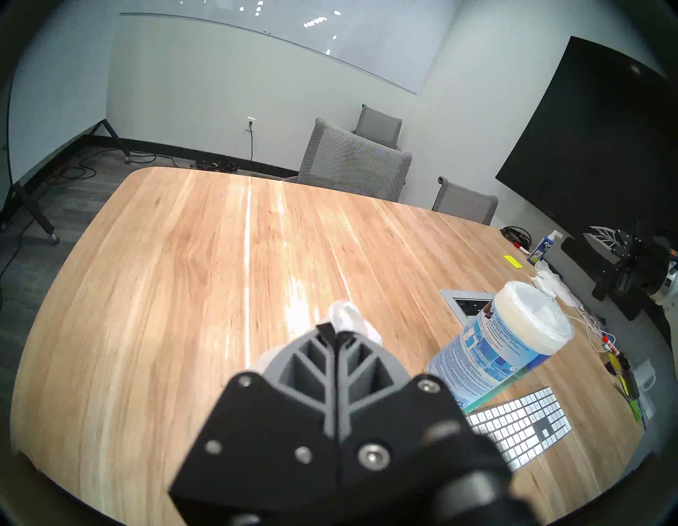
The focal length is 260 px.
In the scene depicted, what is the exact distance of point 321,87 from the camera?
7.243 ft

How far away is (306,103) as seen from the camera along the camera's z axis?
2.270m

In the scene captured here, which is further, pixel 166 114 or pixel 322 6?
pixel 166 114

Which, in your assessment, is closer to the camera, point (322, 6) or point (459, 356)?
point (459, 356)

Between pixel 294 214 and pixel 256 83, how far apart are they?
6.731 feet

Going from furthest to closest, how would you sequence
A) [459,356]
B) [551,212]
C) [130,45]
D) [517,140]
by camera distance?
[130,45] > [517,140] > [551,212] > [459,356]

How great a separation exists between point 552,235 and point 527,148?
1.760 feet

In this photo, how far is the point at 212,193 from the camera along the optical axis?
63.4 cm

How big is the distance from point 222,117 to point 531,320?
2.657m

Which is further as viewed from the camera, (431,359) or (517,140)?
(517,140)

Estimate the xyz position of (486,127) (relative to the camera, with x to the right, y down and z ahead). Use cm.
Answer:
(105.5, -94.5, 167.4)

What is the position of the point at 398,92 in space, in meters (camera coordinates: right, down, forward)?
(0.599, -1.655, 2.372)

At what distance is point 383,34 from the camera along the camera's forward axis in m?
1.995

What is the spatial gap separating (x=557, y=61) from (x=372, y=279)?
5.998 ft

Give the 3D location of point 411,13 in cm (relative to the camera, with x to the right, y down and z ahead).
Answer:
(66.4, -219.9, 189.2)

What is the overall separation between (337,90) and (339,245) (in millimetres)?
2218

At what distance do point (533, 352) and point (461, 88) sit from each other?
235.6cm

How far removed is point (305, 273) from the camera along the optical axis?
1.719ft

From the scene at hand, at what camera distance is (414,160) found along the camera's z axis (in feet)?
7.925

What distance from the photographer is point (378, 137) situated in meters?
2.479

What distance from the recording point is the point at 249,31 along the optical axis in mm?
1767

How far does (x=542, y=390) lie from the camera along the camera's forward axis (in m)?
0.477

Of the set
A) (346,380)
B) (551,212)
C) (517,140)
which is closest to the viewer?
(346,380)
